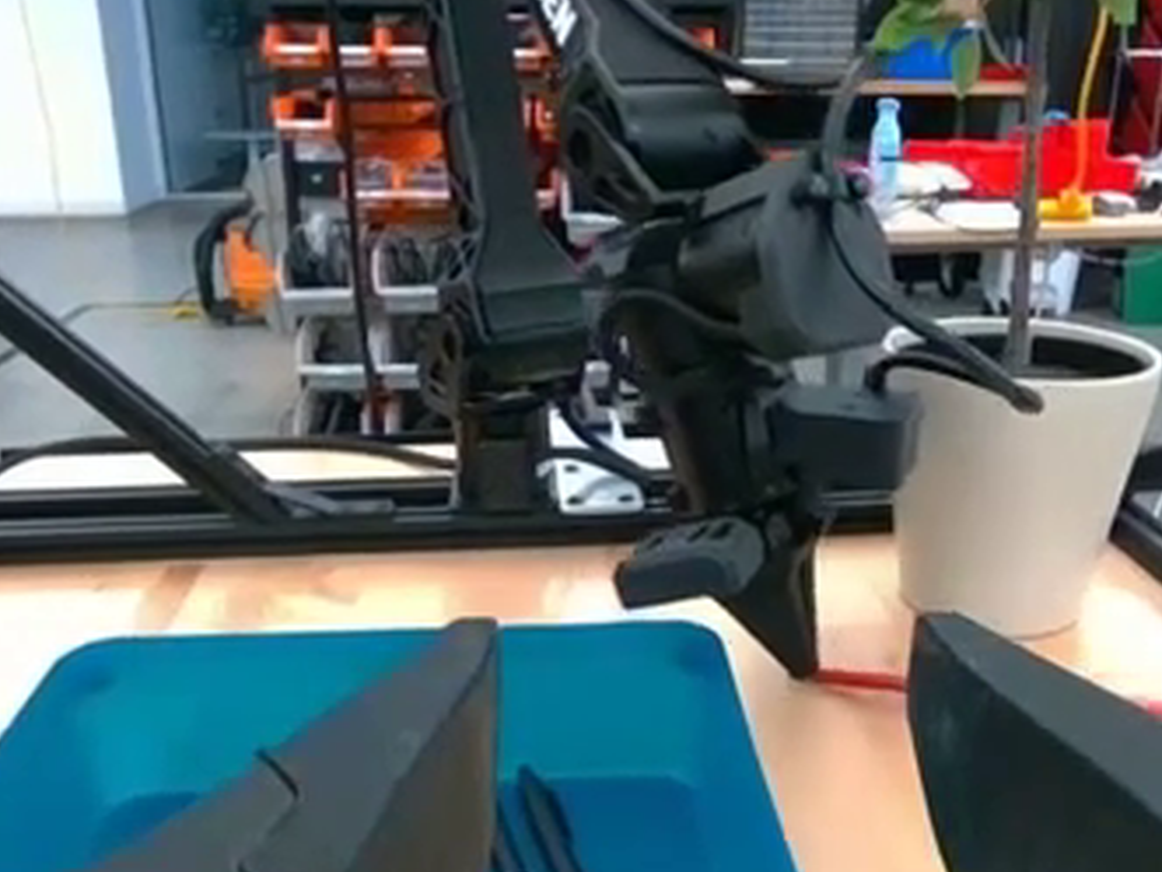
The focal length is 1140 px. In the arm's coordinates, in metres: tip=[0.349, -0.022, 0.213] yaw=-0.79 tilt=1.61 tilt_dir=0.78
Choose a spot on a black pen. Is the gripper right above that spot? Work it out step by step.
Black pen: pixel (544, 814)
Going straight down, the gripper lands: below the image
Error right in the image ≈ -0.033 m
Error up in the image ≈ 0.268 m
Image right, in the arm's axes = (cos(yaw), sin(yaw)) = (cos(-0.79), sin(-0.79)) = (0.704, -0.710)
Image up, in the arm's axes = (-sin(yaw), cos(yaw)) = (0.710, 0.704)
Move = error right × image right + error up × image up = -0.033 × (0.704, -0.710) + 0.268 × (0.710, 0.704) = (0.167, 0.212) m
Target = tip + move = (0.349, -0.022) + (0.167, 0.212) = (0.516, 0.190) m
Distance to move = √(0.167² + 0.212²) = 0.270 m
Lined up (within 0.02 m)? 0.270 ≥ 0.02, so no
